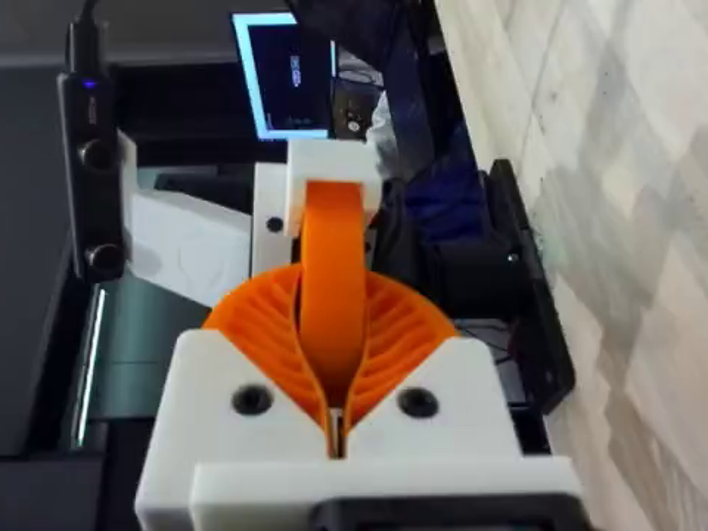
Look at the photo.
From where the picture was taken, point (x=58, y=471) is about 2.24 m away.
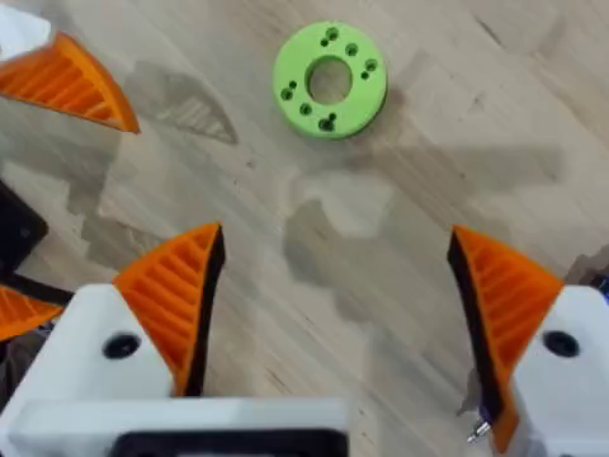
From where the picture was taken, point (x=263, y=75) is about 0.38 m away.
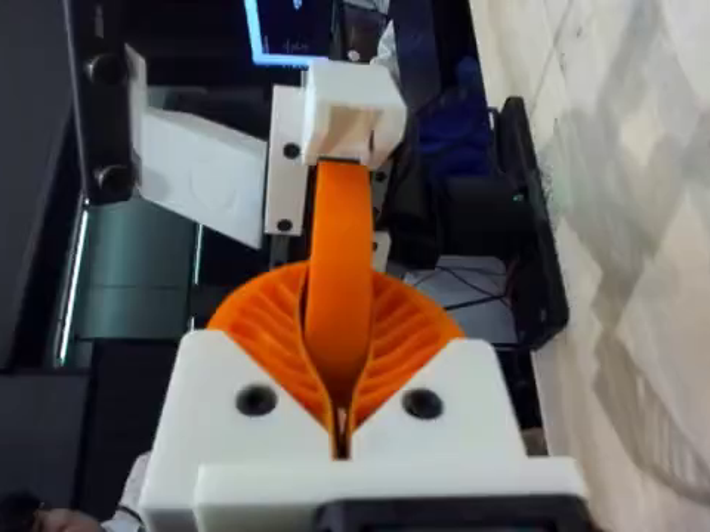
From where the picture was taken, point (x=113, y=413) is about 2.05 m away.
